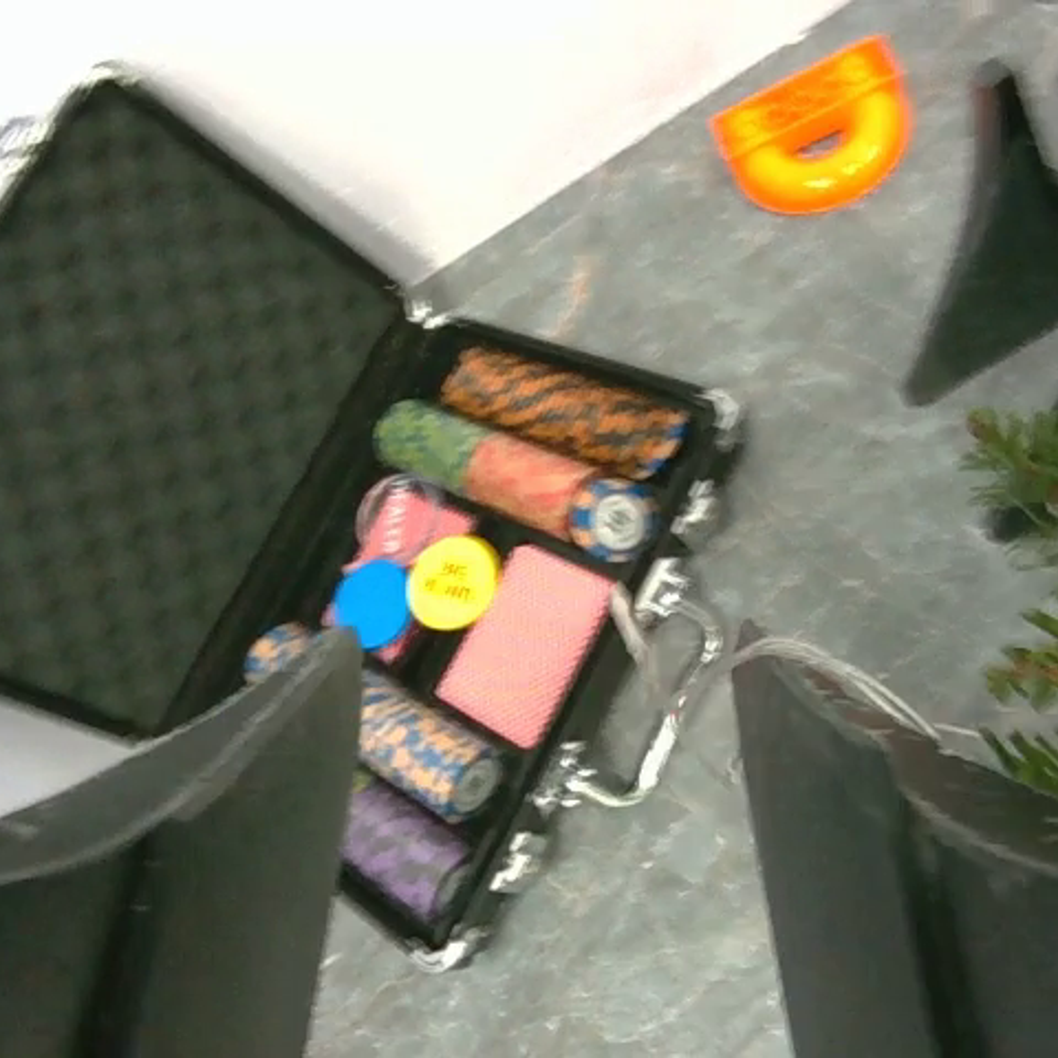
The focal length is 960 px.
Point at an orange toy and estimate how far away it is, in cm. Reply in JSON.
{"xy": [840, 100], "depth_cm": 51.7}
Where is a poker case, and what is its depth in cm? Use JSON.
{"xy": [69, 512], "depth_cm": 48.8}
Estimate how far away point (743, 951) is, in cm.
40.1
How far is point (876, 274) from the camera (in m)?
0.491
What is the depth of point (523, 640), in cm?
47.5
